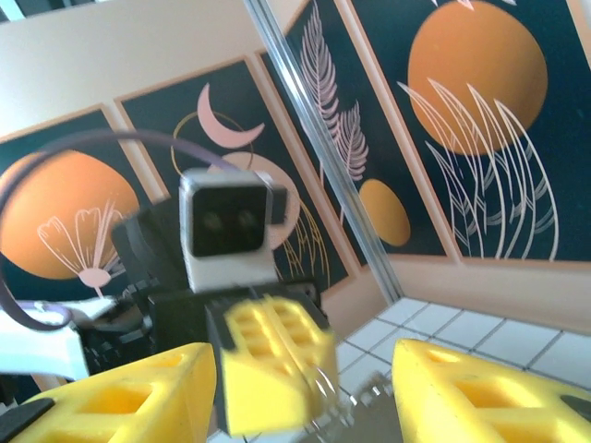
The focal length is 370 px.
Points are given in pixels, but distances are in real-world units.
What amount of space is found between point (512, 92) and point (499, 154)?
3.81 inches

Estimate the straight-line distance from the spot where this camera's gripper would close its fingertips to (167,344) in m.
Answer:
0.116

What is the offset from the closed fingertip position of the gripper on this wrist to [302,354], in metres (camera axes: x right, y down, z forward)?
(0.001, 0.017, 0.053)

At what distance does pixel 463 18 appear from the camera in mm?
508

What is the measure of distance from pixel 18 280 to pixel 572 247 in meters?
0.962

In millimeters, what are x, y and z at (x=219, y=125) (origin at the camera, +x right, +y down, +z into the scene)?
(-179, -237, 859)

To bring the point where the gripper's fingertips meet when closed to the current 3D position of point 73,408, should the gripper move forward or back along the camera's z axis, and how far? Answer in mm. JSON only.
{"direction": "back", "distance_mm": 31}

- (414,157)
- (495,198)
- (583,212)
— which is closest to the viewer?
(583,212)

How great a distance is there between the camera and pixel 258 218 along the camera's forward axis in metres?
0.195

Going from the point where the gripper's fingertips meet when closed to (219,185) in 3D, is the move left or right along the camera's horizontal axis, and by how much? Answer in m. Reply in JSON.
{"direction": "left", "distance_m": 0.039}

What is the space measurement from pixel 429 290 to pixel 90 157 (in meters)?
0.820

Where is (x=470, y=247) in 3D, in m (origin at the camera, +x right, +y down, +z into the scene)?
(0.339, 0.043, 0.701)

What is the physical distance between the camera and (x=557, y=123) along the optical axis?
0.470 m

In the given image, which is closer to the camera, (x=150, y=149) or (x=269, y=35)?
(x=150, y=149)

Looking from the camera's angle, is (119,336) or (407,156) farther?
(407,156)

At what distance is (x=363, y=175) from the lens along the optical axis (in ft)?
2.929

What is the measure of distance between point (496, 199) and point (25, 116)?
2.917 ft

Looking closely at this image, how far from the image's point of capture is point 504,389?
6.9 centimetres

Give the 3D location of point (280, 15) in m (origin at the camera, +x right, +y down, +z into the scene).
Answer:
(-0.036, -0.502, 0.865)

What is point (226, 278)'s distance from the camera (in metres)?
0.203

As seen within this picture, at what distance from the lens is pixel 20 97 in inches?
27.88

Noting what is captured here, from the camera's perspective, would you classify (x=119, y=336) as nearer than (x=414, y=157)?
Yes

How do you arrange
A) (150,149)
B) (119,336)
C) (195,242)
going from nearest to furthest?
(195,242), (119,336), (150,149)

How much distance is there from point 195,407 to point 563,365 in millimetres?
615

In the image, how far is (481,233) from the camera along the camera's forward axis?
66.2 centimetres

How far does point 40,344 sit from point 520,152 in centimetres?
62.2

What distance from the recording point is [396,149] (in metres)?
0.749
